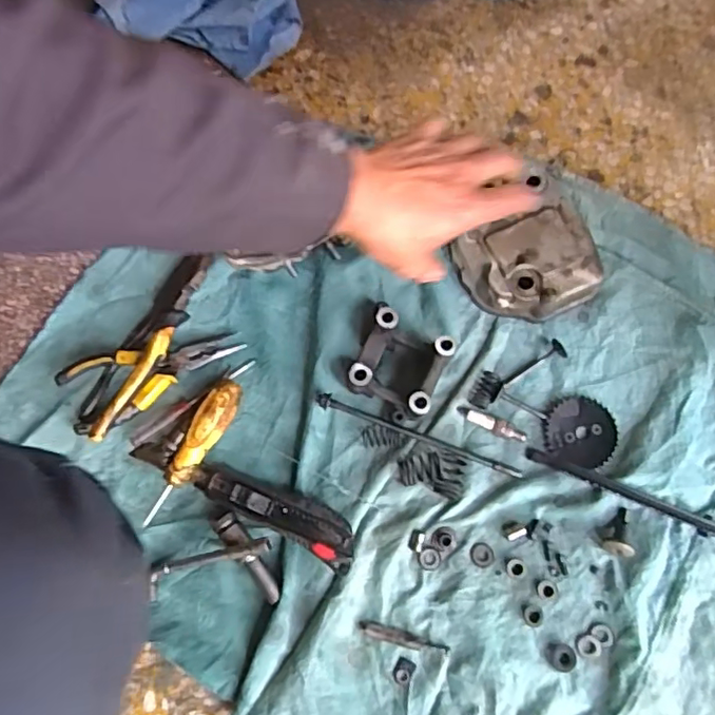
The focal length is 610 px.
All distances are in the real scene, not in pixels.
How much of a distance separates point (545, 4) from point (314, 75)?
26.5cm

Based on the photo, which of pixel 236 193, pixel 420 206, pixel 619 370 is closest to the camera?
pixel 236 193

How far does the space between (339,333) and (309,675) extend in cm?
27.6

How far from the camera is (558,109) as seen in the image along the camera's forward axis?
0.622m

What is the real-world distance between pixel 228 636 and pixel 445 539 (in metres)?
0.190

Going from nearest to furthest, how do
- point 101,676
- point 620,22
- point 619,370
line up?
point 101,676 → point 619,370 → point 620,22

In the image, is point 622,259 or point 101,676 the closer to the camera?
point 101,676

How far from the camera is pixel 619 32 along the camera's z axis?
25.54 inches

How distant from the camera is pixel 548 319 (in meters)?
0.555

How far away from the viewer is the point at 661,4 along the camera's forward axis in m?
0.661

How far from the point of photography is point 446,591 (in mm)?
493

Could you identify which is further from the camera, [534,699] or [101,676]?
[534,699]

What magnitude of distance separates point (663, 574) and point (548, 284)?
0.828 feet

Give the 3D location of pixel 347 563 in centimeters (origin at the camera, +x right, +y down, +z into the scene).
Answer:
(-0.8, 16.2, 48.0)

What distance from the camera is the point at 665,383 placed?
53.0cm

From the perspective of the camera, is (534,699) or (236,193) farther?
(534,699)

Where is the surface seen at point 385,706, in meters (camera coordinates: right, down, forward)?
(0.022, 0.268, 0.470)

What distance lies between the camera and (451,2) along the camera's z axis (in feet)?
2.151

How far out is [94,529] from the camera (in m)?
0.267

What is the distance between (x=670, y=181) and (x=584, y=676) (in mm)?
455

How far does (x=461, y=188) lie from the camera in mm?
420

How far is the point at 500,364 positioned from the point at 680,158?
0.286m

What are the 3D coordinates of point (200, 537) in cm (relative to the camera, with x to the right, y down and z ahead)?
(-13.1, 15.0, 50.9)
